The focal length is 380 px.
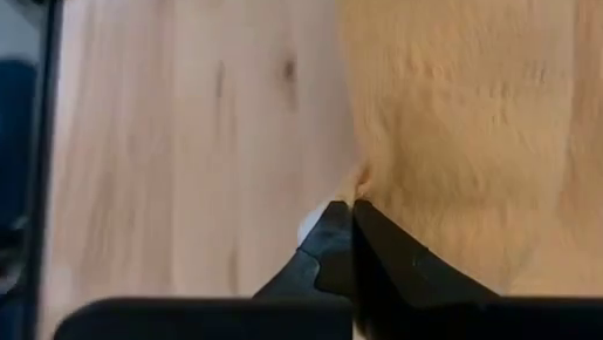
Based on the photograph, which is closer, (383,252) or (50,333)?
(383,252)

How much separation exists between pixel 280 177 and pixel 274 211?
2.1cm

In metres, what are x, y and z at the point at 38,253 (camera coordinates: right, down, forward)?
(-0.180, 0.057, 0.266)

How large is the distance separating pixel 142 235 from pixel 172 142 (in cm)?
6.4

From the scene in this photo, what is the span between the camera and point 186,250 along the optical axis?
24.3 cm

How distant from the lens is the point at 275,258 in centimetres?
23.1

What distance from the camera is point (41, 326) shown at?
0.256 meters

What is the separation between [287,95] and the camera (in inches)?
9.69

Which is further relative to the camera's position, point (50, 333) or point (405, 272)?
point (50, 333)

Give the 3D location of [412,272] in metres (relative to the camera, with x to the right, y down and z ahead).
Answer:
(0.019, 0.018, 0.065)

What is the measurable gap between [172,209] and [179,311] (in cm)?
22.7

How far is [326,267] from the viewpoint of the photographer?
6.7cm

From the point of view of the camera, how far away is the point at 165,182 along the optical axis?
25.4cm

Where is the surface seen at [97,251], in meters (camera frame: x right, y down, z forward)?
(-0.135, 0.054, 0.256)

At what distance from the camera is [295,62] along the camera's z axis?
0.815 ft

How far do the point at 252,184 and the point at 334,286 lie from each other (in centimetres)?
18.5

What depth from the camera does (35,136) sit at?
0.282 m

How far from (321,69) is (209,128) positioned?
8.4 centimetres

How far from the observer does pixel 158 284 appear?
0.243m

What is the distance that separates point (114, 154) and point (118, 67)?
0.211ft

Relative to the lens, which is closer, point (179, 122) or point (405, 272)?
point (405, 272)
